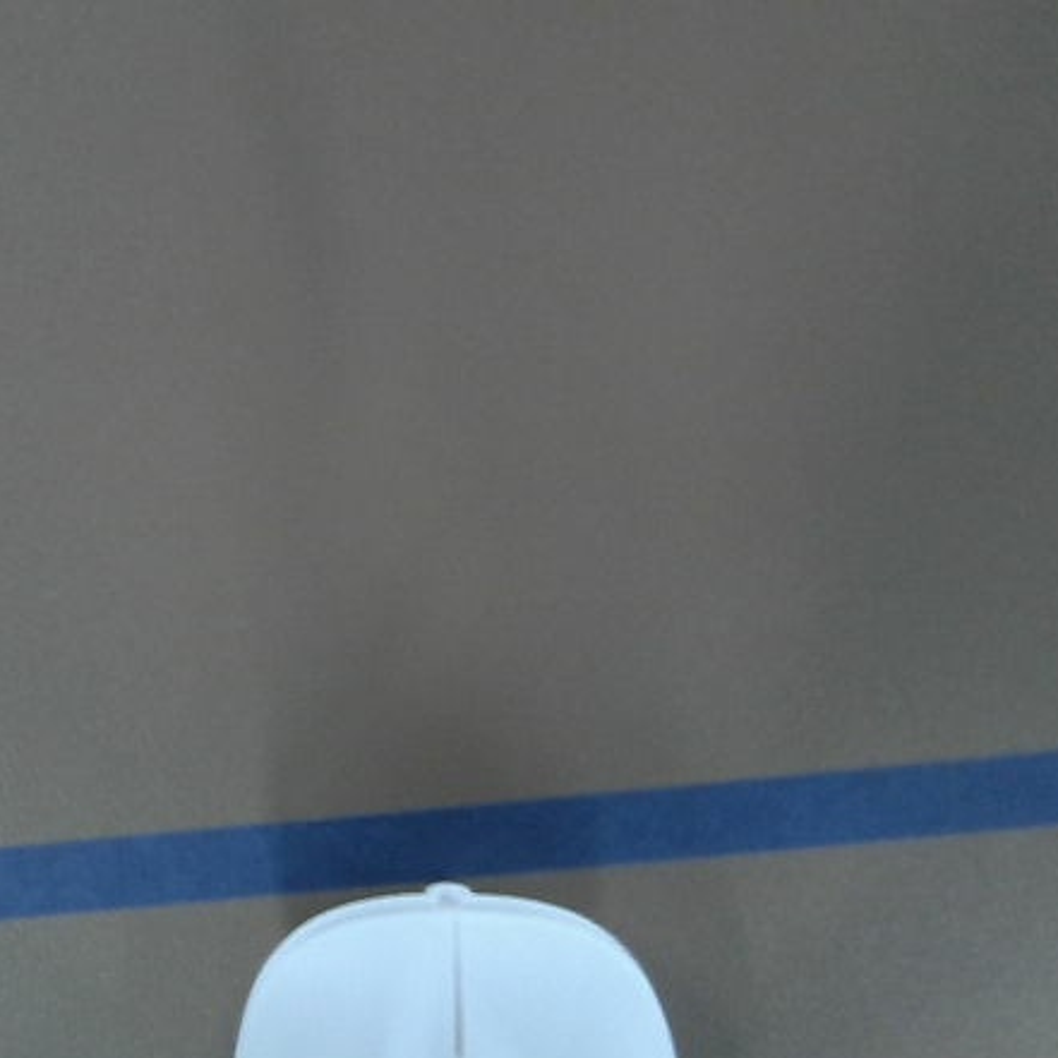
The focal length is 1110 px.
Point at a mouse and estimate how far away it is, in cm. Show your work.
Location: (447, 1018)
Edge pixels: (243, 1017), (665, 1017)
Apparent size = 665 - 243 = 422 px
Actual size ≈ 5.3 cm
Distance = focal length * actual size / apparent size = 1110 * 5.3 / 422 = 13.9 cm
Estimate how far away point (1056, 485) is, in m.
0.15
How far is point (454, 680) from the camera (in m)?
0.16
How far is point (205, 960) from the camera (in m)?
0.16
